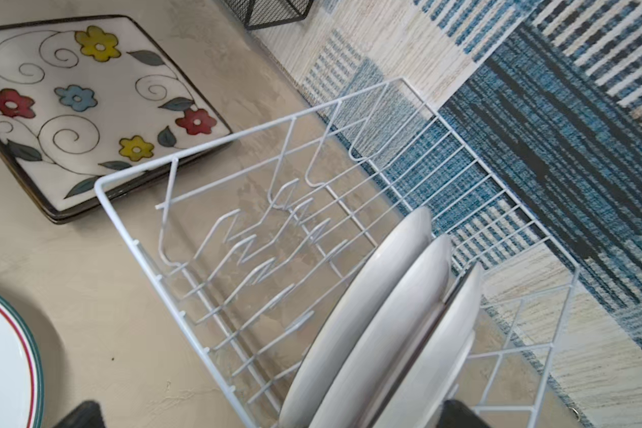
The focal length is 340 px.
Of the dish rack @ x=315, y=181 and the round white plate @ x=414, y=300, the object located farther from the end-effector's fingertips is the dish rack.
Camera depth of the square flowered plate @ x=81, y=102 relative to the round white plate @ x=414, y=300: farther.
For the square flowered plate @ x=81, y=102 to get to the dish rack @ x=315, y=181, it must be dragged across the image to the right.
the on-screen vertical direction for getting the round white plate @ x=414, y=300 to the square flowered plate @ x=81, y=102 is up
